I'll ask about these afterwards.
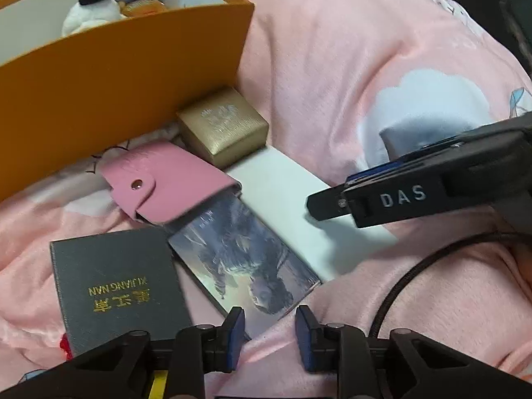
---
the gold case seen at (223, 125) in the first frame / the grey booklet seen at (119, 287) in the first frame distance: 153 millimetres.
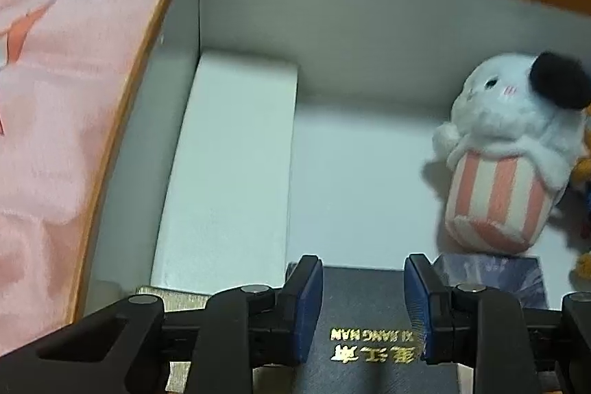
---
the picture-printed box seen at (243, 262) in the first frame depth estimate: 191 millimetres.
